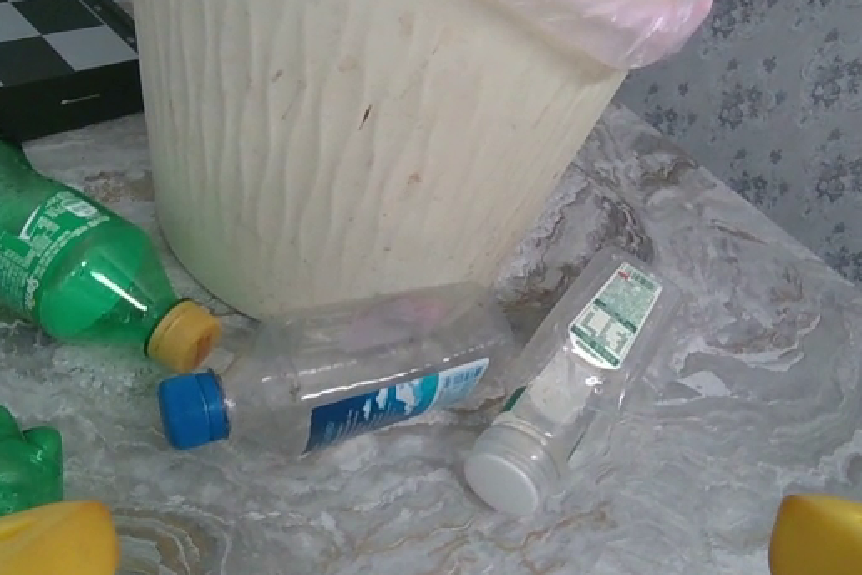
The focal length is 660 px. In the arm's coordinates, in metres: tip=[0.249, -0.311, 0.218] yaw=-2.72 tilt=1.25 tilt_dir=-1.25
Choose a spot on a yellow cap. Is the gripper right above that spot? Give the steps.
Yellow cap: pixel (184, 336)
Where the gripper would land: below the image
Error right in the image ≈ -0.070 m
Error up in the image ≈ 0.145 m
Image right, in the arm's axes = (cos(yaw), sin(yaw)) = (cos(-2.72), sin(-2.72)) = (-0.912, -0.409)
Image up, in the arm's axes = (-sin(yaw), cos(yaw)) = (0.409, -0.912)
Move = error right × image right + error up × image up = -0.070 × (-0.912, -0.409) + 0.145 × (0.409, -0.912) = (0.123, -0.104) m
New position = tip + move = (0.249, -0.311) + (0.123, -0.104) = (0.372, -0.415) m
Distance to move = √(0.123² + (-0.104)²) = 0.161 m
Lined up (within 0.02 m)? 0.161 ≥ 0.02, so no
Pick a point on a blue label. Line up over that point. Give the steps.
Blue label: pixel (376, 408)
Where the gripper would land: below the image
Error right in the image ≈ 0.018 m
Error up in the image ≈ 0.127 m
Image right, in the arm's axes = (cos(yaw), sin(yaw)) = (cos(-2.72), sin(-2.72)) = (-0.912, -0.409)
Image up, in the arm's axes = (-sin(yaw), cos(yaw)) = (0.409, -0.912)
Move = error right × image right + error up × image up = 0.018 × (-0.912, -0.409) + 0.127 × (0.409, -0.912) = (0.036, -0.123) m
New position = tip + move = (0.249, -0.311) + (0.036, -0.123) = (0.285, -0.434) m
Distance to move = √(0.036² + (-0.123)²) = 0.128 m
Lined up to begin with (within 0.02 m)? 0.128 ≥ 0.02, so no
